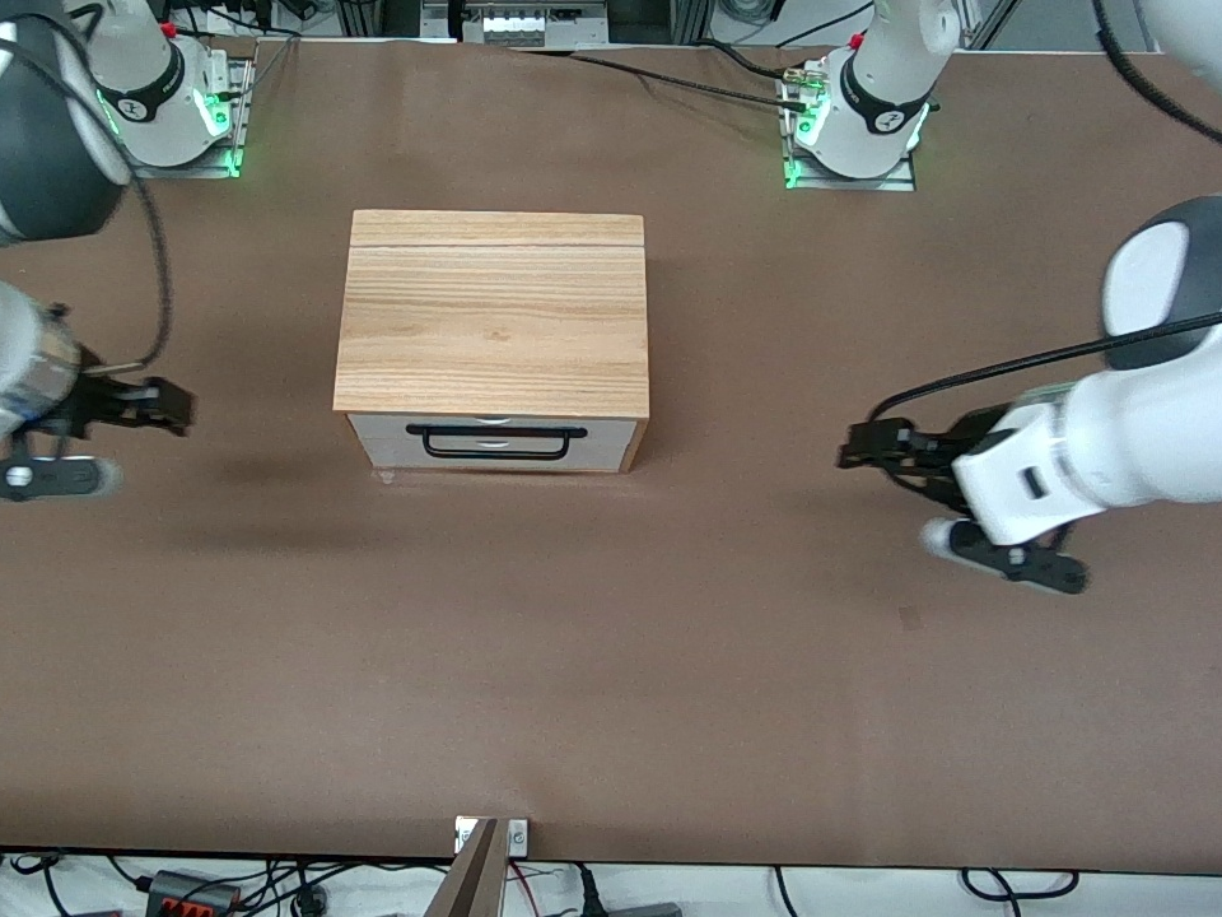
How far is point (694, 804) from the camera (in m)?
0.978
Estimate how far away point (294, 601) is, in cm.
105.5
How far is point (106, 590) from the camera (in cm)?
106.0
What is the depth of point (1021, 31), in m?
2.353
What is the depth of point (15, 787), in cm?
98.7
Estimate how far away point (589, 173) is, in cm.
125.7
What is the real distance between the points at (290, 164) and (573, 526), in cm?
70.6
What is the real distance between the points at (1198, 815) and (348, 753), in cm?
100.2
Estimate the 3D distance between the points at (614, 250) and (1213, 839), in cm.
97.7
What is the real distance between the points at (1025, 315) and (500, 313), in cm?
78.4
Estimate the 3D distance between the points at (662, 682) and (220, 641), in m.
0.551
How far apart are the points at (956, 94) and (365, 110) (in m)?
0.932
